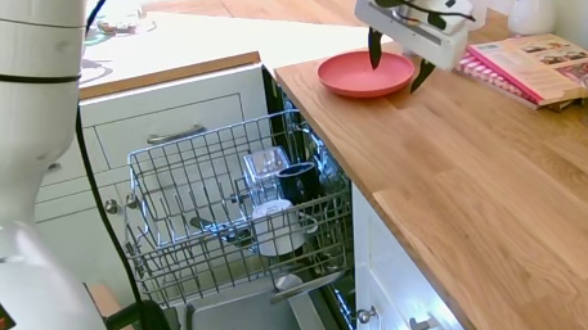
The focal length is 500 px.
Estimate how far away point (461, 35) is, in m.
0.76
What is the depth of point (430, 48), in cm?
79.3
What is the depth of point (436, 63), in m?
0.80
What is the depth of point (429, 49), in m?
0.80
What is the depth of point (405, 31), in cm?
80.8
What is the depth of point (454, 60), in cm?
78.3
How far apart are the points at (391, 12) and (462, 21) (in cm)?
12.2
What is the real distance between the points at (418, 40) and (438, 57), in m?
0.04
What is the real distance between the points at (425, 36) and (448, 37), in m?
0.05
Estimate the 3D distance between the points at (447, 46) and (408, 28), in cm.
7.6
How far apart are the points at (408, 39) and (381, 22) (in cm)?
5.7
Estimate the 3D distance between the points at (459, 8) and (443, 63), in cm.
8.9
